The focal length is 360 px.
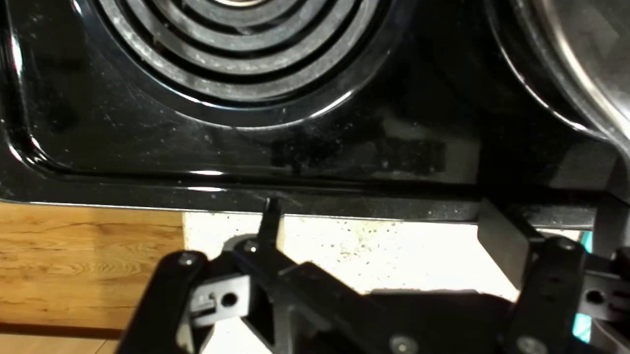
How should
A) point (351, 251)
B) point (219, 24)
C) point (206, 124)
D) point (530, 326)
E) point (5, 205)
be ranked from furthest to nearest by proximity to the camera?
point (5, 205), point (351, 251), point (206, 124), point (219, 24), point (530, 326)

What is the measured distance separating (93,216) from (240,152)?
1.253 m

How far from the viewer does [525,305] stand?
81 millimetres

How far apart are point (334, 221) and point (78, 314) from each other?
1454 millimetres

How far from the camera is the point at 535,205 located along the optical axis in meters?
0.207

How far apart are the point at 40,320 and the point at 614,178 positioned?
1.726 m

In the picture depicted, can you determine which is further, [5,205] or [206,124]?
[5,205]

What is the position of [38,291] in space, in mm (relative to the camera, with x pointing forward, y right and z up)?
(1310, -1009, -413)

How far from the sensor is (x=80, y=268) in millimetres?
1280

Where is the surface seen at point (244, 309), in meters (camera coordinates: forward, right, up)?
(0.116, -0.023, -0.042)

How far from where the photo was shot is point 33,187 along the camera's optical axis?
20.8 cm

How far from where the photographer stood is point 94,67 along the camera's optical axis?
19.8cm

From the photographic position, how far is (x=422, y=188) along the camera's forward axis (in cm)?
21.1

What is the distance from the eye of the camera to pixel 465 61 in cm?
19.2

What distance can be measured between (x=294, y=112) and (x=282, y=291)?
0.126m

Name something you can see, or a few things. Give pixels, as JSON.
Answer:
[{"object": "pan handle", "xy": [619, 145]}]

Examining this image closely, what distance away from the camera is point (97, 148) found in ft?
0.686

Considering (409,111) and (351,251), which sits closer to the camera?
(409,111)
